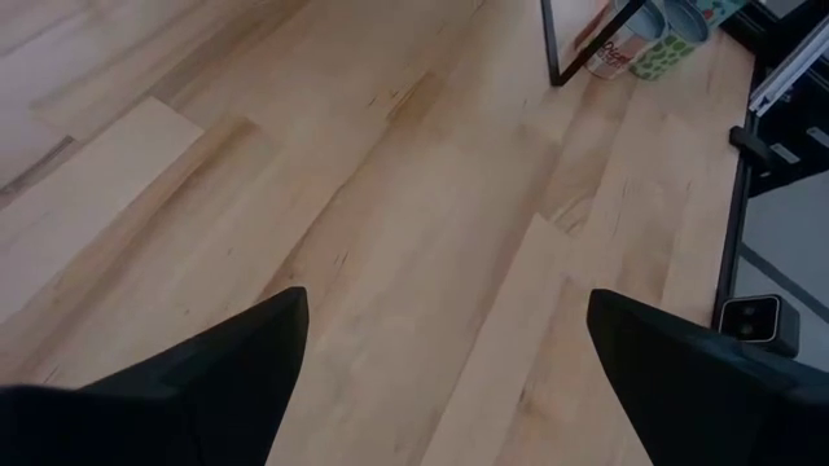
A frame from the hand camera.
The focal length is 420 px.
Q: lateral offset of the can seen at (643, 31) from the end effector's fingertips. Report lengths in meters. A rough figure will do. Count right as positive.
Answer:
0.20
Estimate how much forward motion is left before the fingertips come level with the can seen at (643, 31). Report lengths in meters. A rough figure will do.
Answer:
0.34
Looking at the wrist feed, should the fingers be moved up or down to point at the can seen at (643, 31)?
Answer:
up
